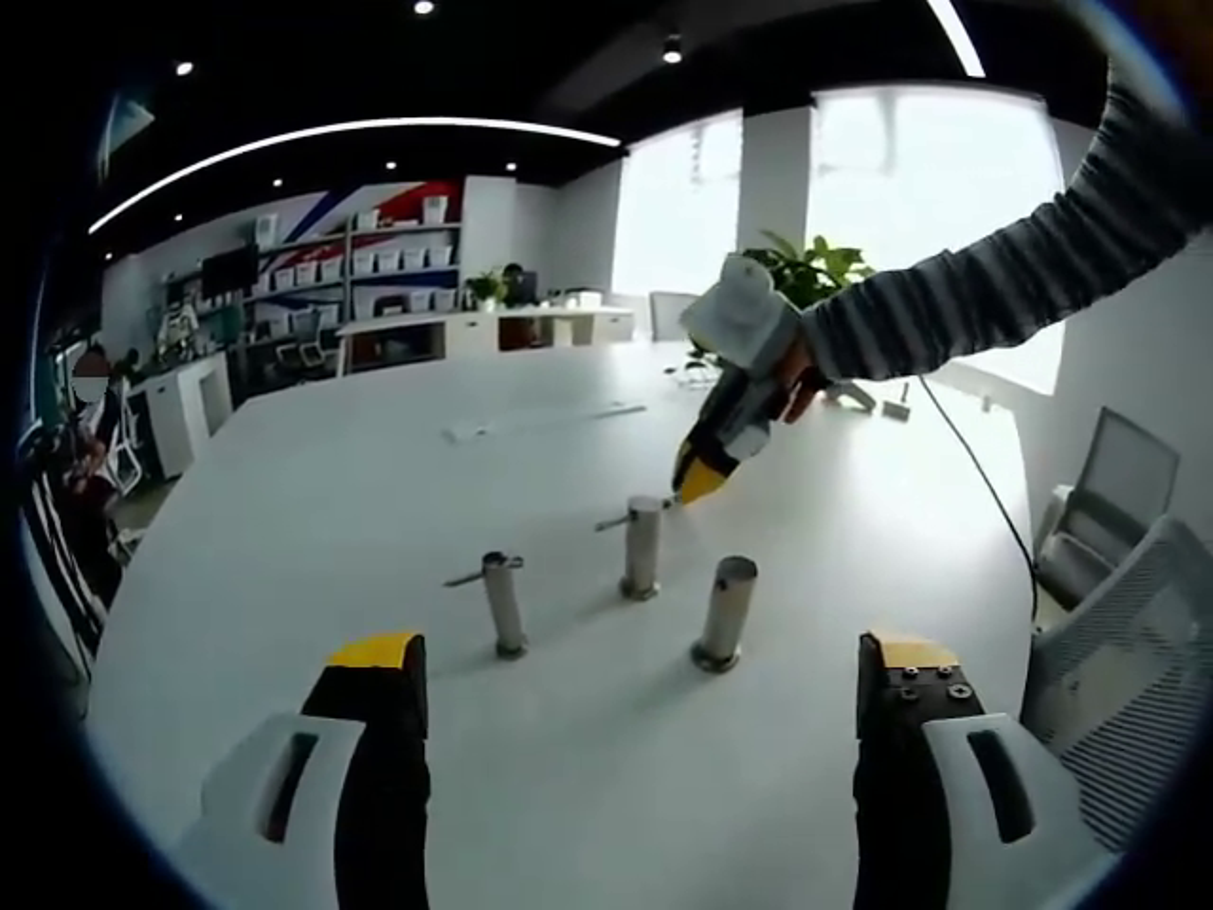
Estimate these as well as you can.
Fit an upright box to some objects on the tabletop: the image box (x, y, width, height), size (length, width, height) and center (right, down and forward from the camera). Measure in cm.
1. metal cylinder post: [481, 552, 46, 108], [1.6, 1.1, 6.4], [-4.9, 7.8, 18.4] cm
2. metal cylinder post: [692, 555, 66, 118], [2.4, 1.6, 6.5], [5.8, 8.3, 18.1] cm

